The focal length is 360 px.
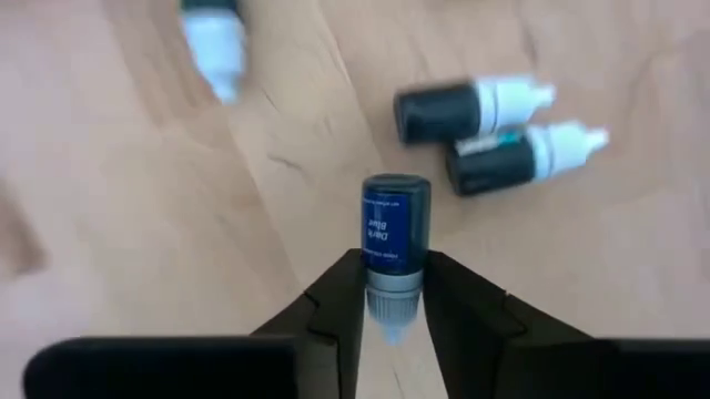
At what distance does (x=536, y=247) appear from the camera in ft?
0.444

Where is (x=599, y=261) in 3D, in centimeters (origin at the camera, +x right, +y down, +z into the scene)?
(9.2, 2.3, 13.5)

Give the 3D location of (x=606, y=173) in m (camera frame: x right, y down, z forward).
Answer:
(0.090, -0.010, 0.129)

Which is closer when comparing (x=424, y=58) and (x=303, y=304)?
(x=303, y=304)

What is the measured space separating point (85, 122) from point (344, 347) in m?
0.138

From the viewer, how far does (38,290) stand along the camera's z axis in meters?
0.153

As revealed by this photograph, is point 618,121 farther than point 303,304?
Yes

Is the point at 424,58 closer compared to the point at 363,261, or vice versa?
the point at 363,261

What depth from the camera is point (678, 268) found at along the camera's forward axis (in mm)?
133

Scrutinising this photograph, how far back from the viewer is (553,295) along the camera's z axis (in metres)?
0.139

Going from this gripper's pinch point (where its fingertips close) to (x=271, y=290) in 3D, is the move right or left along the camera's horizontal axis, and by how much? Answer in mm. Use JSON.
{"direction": "left", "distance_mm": 45}

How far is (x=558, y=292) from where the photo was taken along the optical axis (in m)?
0.138

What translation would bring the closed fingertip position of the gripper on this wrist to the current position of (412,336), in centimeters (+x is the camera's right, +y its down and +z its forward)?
(1.2, 3.7, 3.7)

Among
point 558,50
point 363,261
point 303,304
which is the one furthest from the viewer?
point 558,50

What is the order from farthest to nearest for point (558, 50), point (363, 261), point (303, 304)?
point (558, 50), point (363, 261), point (303, 304)

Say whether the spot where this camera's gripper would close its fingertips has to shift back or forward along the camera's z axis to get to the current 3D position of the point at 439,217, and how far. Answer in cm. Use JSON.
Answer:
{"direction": "forward", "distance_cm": 2.6}

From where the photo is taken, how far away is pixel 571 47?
121 millimetres

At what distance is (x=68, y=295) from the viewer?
0.501 ft

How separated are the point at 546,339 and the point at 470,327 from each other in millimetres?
16

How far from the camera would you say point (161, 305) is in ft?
0.494

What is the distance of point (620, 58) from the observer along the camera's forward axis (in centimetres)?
12.1

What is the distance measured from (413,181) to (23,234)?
0.540 ft

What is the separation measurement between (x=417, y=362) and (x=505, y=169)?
8.7 centimetres

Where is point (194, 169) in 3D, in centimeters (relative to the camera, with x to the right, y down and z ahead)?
(-6.3, -1.2, 13.8)

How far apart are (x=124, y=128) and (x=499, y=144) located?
13.7 centimetres

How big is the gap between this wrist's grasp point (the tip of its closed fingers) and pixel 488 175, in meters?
0.042

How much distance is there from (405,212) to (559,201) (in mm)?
76
